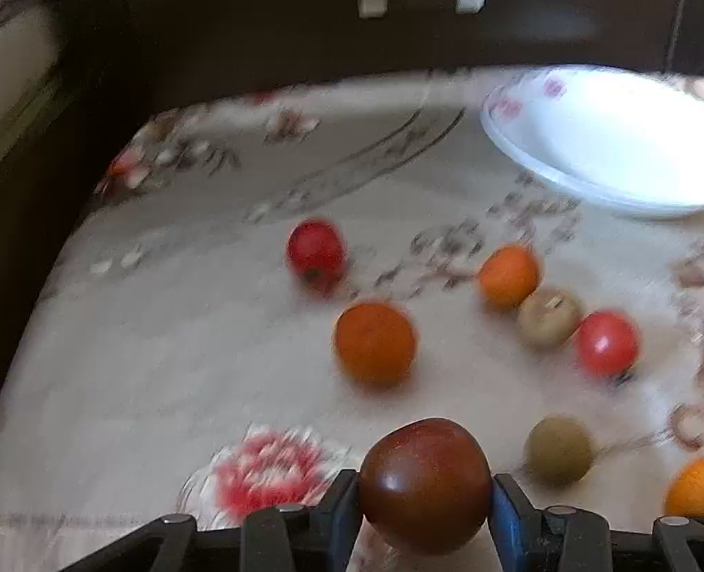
<question>How far from the camera would you say the surface at (119,554) is?</question>
<answer>Its depth is about 7.8 cm.</answer>
<question>The surface at (687,249) is it farther from camera than the surface at (433,515)? Yes or no?</question>
<answer>yes</answer>
<question>Which would the camera see as farther away: the surface at (229,63) or the surface at (148,452)?</question>
<answer>I think the surface at (229,63).</answer>
<question>How far off is the surface at (10,261) from whoever took this picture?</question>
<answer>Roughly 29.1 cm from the viewpoint.</answer>
<question>How far from the camera would you say the surface at (535,200) is?</question>
<answer>The depth is 30.3 cm.</answer>
